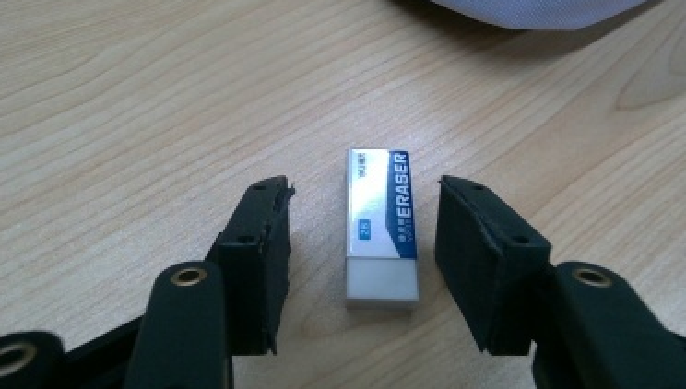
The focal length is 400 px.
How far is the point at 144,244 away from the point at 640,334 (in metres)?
0.110

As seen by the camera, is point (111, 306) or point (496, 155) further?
point (496, 155)

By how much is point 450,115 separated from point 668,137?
71 millimetres

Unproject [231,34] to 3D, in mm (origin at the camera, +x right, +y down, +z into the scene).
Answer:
(-44, -63, 155)

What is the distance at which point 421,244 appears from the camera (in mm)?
114

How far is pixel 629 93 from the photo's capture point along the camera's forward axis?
14.5cm

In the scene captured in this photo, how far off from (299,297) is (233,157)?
50mm

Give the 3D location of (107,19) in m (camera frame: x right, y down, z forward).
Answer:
(-0.096, -0.072, 0.157)

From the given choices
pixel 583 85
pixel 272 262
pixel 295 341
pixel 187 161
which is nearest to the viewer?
pixel 272 262

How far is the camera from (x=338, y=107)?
0.138 m

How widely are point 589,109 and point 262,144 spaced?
0.112 metres

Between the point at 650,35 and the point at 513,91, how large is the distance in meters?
0.067

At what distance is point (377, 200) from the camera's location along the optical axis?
0.355 ft

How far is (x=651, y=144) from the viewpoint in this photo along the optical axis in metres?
0.134

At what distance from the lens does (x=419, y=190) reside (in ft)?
0.402

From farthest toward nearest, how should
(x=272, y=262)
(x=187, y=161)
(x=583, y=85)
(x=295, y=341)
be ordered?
(x=583, y=85), (x=187, y=161), (x=295, y=341), (x=272, y=262)

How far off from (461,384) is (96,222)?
0.108 m

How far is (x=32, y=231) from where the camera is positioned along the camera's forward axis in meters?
0.111

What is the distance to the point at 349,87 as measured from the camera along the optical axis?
14.2cm

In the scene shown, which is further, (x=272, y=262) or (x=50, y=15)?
(x=50, y=15)

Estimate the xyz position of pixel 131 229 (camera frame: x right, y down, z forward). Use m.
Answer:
(-0.061, 0.010, 0.113)

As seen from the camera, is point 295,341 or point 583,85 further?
point 583,85

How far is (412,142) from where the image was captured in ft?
0.431
